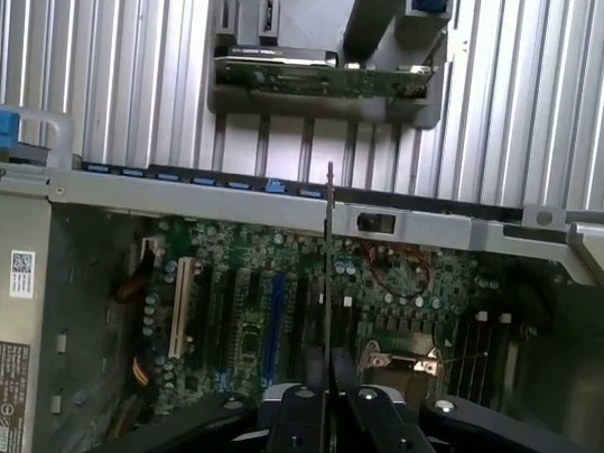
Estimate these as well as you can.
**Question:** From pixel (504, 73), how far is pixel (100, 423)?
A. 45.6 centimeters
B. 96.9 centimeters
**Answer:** A.

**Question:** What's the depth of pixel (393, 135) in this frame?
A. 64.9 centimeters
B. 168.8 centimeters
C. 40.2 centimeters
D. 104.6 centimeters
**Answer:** C.

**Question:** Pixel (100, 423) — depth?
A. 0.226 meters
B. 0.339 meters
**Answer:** B.

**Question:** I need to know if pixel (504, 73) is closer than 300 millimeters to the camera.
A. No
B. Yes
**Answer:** A.

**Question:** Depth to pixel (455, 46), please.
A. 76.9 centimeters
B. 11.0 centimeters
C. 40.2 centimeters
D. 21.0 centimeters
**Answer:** C.

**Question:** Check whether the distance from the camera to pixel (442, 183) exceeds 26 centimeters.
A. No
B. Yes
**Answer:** B.

